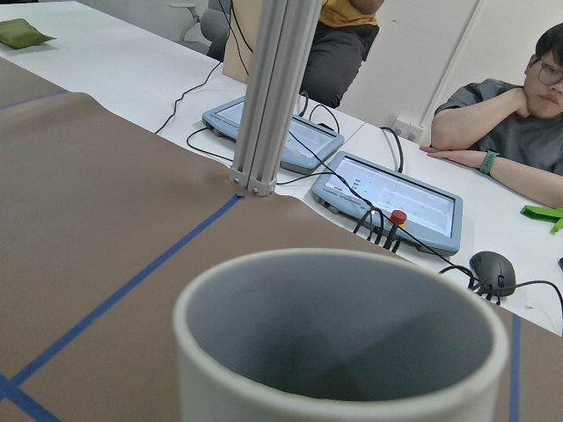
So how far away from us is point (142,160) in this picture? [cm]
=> About 60.9 cm.
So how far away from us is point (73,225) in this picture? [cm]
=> That's 47.4 cm.
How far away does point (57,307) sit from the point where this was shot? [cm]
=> 38.5 cm or so.
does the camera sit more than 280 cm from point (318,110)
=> no
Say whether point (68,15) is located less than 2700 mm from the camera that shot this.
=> yes
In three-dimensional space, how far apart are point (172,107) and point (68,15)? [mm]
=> Looks like 716 mm.
